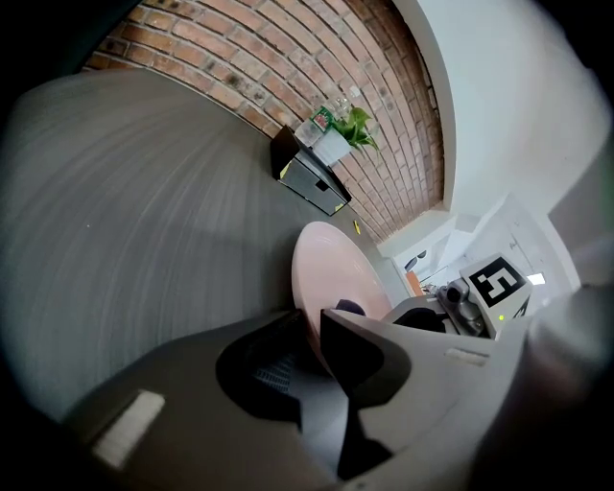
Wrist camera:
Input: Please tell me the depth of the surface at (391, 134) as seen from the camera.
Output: 51.4cm
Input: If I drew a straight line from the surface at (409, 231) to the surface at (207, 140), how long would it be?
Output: 149.7cm
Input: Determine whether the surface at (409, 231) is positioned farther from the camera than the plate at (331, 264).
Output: yep
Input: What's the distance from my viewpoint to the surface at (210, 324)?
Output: 7.6cm
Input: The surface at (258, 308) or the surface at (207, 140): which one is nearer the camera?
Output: the surface at (258, 308)
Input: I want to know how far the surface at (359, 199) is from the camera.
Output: 81.1cm
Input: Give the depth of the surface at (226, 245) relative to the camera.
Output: 12.1cm
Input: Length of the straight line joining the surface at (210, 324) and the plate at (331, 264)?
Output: 17.4cm
